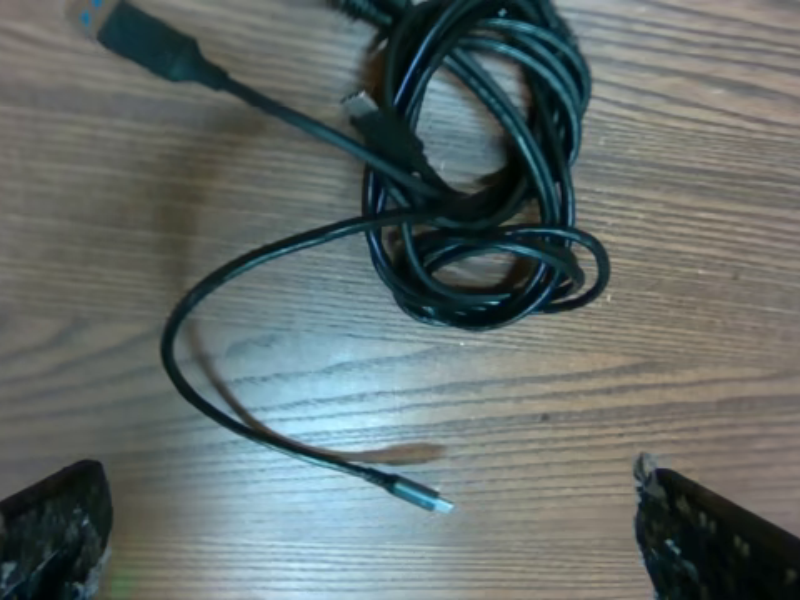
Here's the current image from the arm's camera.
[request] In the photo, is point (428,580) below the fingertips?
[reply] Yes
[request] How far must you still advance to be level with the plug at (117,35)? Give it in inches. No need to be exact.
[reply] ~5 in
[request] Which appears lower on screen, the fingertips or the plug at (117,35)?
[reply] The fingertips
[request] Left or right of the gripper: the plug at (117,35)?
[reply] Left
